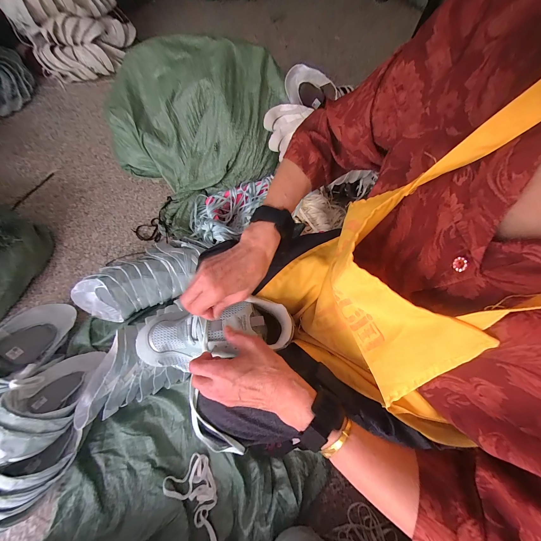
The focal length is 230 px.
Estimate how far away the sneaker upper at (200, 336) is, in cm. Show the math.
Endpoints: (136, 341), (294, 328)
Real span ≈ 26.5 cm
Apparent span = √((294 - 136)² + (341 - 328)²) = 159 px
Depth = focal length × real span / apparent span = 230 × 26.5 / 159 = 38.3 cm
